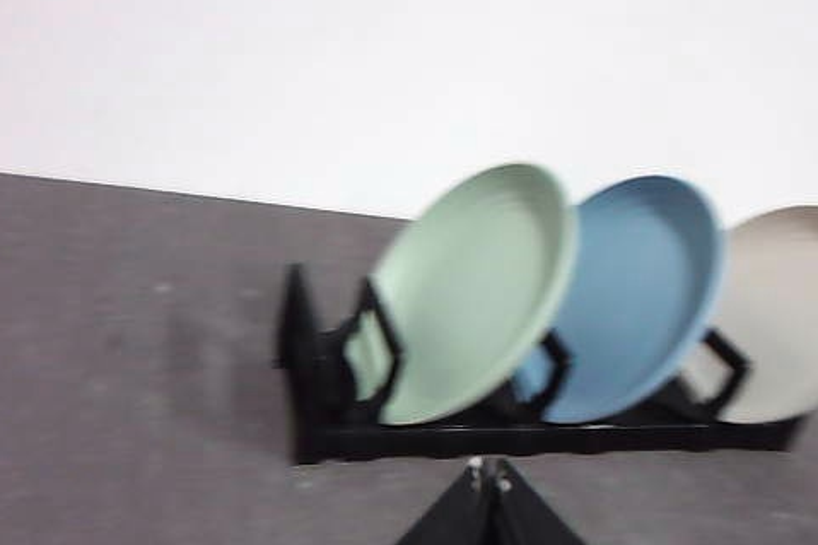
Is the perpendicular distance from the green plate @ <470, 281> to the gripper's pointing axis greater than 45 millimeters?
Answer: Yes.
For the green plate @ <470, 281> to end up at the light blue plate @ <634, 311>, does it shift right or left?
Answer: right
